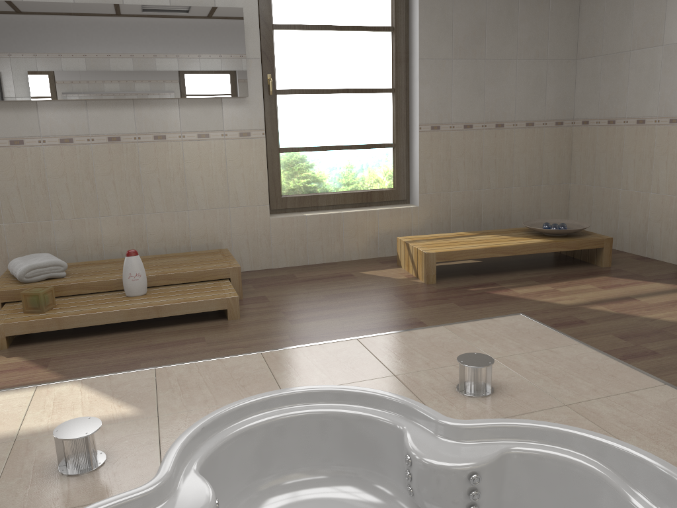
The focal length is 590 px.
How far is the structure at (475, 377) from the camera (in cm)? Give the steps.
Opposite edges: (475, 352), (475, 396)
True size ≈ 18.1 cm
Apparent size = 396 - 352 = 44 px
Depth = focal length * true size / apparent size = 590 * 18.1 / 44 = 242.7 cm
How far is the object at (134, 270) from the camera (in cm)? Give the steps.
Opposite edges: (131, 249), (136, 296)
True size ≈ 27.6 cm
Apparent size = sqrt((136 - 131)^2 + (296 - 249)^2) = 47 px
Depth = focal length * true size / apparent size = 590 * 27.6 / 47 = 346.5 cm
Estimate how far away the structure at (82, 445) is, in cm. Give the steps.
Opposite edges: (79, 417), (79, 474)
True size ≈ 19.0 cm
Apparent size = 474 - 417 = 57 px
Depth = focal length * true size / apparent size = 590 * 19.0 / 57 = 196.7 cm
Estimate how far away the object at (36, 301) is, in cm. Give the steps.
Opposite edges: (21, 299), (55, 299)
True size ≈ 18.5 cm
Apparent size = 55 - 21 = 34 px
Depth = focal length * true size / apparent size = 590 * 18.5 / 34 = 321.0 cm
